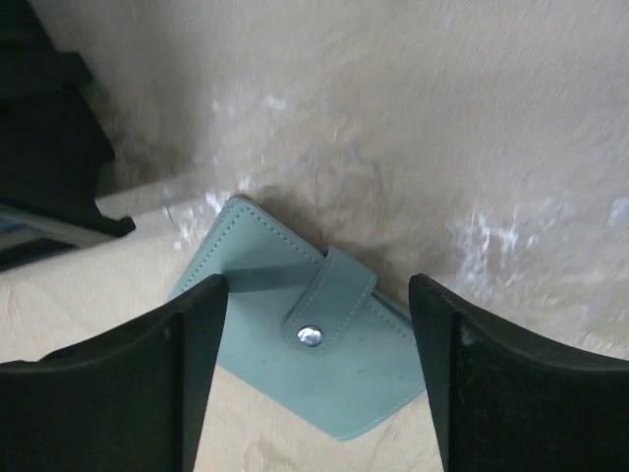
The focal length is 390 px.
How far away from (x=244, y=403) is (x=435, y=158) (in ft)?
0.51

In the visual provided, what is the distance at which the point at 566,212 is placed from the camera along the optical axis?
138mm

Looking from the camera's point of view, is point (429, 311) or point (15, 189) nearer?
point (15, 189)

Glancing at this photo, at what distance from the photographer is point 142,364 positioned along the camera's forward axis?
0.08 meters

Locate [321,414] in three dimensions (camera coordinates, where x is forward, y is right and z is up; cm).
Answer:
(17.0, 0.0, -7.7)

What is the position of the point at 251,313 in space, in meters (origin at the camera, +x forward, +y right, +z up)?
(0.149, -0.027, -0.028)

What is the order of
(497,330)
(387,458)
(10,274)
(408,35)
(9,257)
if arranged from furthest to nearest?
1. (387,458)
2. (10,274)
3. (9,257)
4. (408,35)
5. (497,330)

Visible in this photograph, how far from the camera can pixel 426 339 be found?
0.426 feet

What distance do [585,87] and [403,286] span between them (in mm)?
93

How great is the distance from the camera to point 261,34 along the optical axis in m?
0.13

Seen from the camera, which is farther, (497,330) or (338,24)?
(338,24)

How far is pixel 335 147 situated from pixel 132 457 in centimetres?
10.8

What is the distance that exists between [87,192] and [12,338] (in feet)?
0.44

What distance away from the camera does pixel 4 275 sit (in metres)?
0.19

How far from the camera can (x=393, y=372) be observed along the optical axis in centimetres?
15.4

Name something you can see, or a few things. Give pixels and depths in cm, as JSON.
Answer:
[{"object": "card holder", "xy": [295, 364], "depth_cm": 15.8}]

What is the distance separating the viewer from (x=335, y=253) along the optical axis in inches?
5.37

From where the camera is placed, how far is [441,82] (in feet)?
0.41
